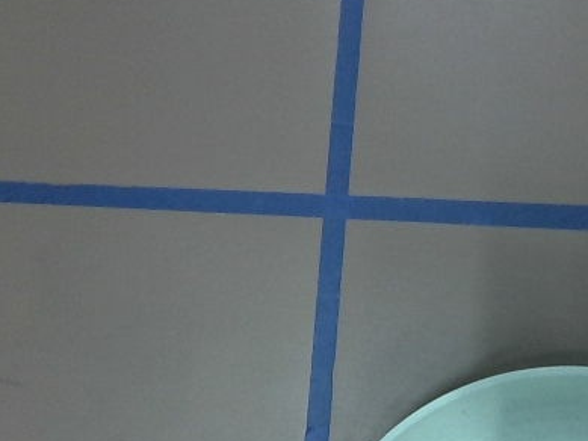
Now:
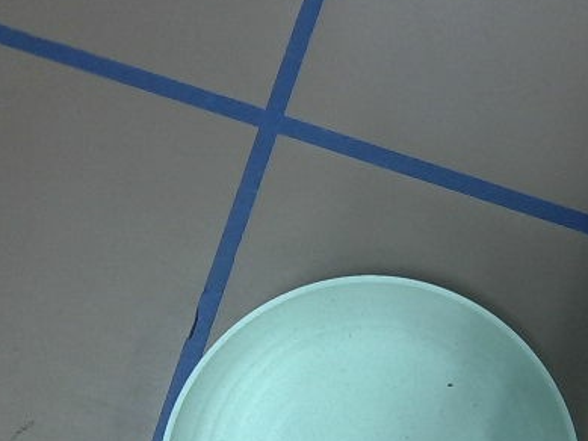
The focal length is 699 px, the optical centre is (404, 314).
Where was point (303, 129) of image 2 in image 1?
[374, 205]
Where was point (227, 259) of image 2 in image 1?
[324, 385]
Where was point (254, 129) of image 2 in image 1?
[318, 221]
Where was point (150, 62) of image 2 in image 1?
[183, 177]
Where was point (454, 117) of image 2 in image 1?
[558, 136]
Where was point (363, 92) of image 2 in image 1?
[436, 139]
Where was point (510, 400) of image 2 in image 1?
out of view
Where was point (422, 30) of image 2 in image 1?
[490, 41]
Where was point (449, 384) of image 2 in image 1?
out of view
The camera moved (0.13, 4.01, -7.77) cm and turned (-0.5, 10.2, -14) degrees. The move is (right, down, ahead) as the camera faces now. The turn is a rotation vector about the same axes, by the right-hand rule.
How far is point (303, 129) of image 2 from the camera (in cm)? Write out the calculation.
Match in image 1: (374, 205)
Lens distortion: small
Corrected for the turn = (374, 205) rotated by (0.5, -10.2, 14) degrees = (277, 177)
Parallax in y = 177 − 129 = 48 px
Pixels from centre = 177 − 314 = -137 px
Depth = (focal length × move down − pixels from centre × move ahead) / parallax = (699 × 4.01 − (-137) × (-7.77)) / 48 = (2802.99 − 1064.49) / 48 = 1738.5 / 48 = 36.2 cm
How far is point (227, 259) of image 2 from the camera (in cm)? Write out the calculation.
Match in image 1: (324, 385)
Lens distortion: small
Corrected for the turn = (324, 385) rotated by (0.5, -10.2, 14) degrees = (180, 344)
Parallax in y = 344 − 259 = 85 px
Pixels from centre = 344 − 314 = 30 px
Depth = (focal length × move down − pixels from centre × move ahead) / parallax = (699 × 4.01 − 30 × (-7.77)) / 85 = (2802.99 − (-233.1)) / 85 = 3036.09 / 85 = 35.7 cm
